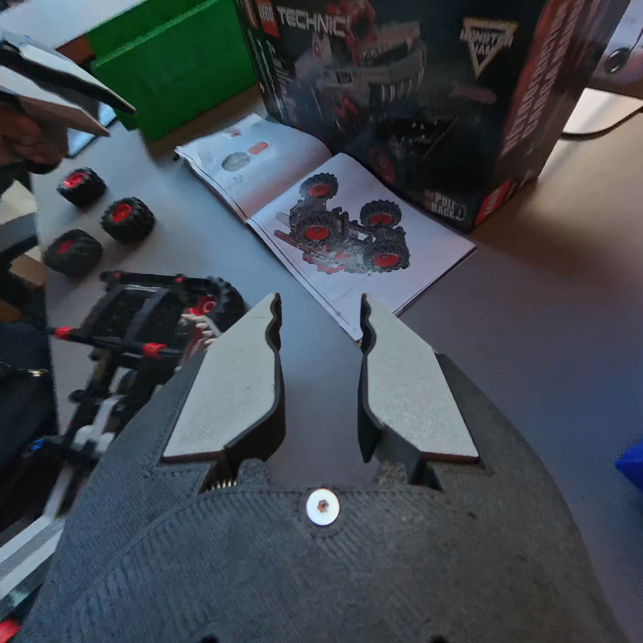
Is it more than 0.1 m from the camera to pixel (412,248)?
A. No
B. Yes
B.
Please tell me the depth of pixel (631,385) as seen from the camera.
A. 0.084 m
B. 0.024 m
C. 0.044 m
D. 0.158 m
D.
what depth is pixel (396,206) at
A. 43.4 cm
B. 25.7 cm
B.
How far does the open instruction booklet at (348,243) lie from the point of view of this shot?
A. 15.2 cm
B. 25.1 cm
B.
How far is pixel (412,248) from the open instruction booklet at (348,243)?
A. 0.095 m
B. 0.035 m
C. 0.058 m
C.
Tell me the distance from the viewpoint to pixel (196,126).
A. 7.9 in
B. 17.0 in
B.
